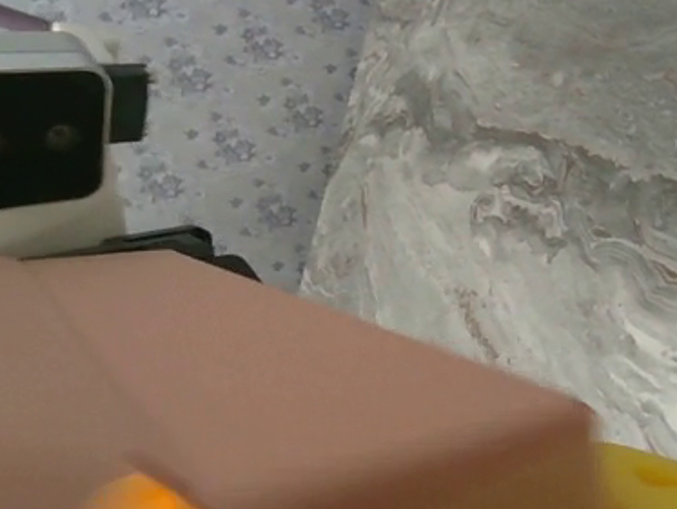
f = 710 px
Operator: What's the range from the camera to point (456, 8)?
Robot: Point (456, 8) sits about 22.5 inches away.
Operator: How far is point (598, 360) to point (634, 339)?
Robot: roughly 1.0 inches
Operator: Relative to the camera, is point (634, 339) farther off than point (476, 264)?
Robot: no
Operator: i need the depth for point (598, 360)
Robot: Its depth is about 13.6 inches.
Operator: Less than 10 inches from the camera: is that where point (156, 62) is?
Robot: no
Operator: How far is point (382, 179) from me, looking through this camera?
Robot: Around 24.9 inches.
